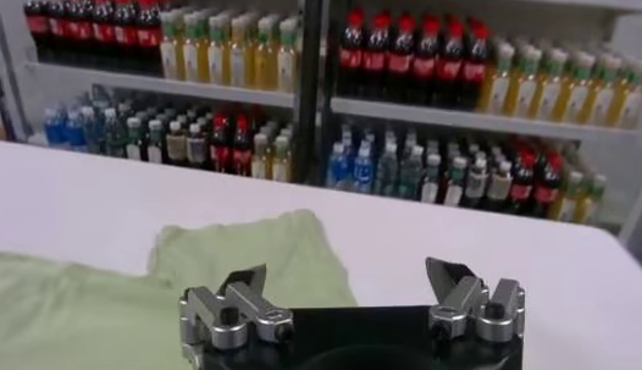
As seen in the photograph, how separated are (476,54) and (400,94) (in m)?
0.234

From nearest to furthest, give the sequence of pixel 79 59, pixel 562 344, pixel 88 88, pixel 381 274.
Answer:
pixel 562 344 → pixel 381 274 → pixel 79 59 → pixel 88 88

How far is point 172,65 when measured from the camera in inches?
49.07

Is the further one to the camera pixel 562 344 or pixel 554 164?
pixel 554 164

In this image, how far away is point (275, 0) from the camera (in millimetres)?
1416

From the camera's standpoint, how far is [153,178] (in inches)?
20.68

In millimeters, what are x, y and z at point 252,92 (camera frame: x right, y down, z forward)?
(-203, -274, 1206)

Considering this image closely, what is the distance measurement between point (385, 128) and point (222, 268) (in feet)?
3.537

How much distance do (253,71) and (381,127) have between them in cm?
46.6

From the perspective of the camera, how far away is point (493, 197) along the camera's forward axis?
47.87 inches

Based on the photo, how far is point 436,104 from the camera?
1.173 metres

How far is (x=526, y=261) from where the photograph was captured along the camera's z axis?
0.415 metres

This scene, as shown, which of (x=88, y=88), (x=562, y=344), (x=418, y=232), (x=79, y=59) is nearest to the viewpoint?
(x=562, y=344)

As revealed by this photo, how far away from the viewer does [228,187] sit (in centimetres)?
51.8

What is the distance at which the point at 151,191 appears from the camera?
1.641 ft

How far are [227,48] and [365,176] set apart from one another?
0.565 meters

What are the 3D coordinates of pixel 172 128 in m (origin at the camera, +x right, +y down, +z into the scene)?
(-0.477, -0.181, 1.325)

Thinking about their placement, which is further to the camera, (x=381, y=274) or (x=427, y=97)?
(x=427, y=97)

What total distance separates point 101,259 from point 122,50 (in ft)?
3.547

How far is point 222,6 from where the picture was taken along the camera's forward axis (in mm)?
1450

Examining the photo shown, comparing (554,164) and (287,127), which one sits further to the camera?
(287,127)

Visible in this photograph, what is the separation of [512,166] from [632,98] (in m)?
0.356

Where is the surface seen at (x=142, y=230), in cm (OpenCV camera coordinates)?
(-18.5, 4.7, 42.8)
